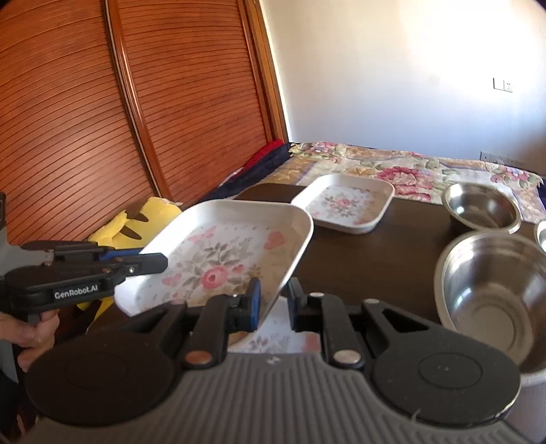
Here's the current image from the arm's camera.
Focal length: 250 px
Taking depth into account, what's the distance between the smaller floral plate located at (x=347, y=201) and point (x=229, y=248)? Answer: 0.276 metres.
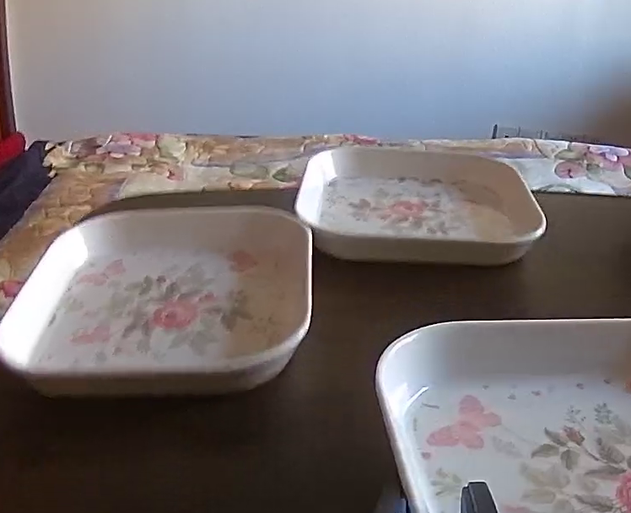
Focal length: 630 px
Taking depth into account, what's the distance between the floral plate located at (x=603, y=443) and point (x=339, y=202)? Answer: 0.274 metres.
